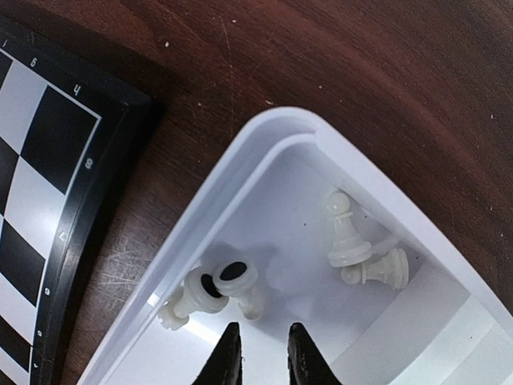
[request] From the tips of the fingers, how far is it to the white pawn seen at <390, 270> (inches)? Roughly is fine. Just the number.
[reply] 2
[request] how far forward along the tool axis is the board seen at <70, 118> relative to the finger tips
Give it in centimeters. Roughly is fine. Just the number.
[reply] 2
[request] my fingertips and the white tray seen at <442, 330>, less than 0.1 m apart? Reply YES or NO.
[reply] YES
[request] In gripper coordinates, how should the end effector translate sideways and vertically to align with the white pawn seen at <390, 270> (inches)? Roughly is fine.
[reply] right 2 and up 1
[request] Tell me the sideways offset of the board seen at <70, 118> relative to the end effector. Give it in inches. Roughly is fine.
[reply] left 3
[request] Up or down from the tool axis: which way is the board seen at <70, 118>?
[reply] up
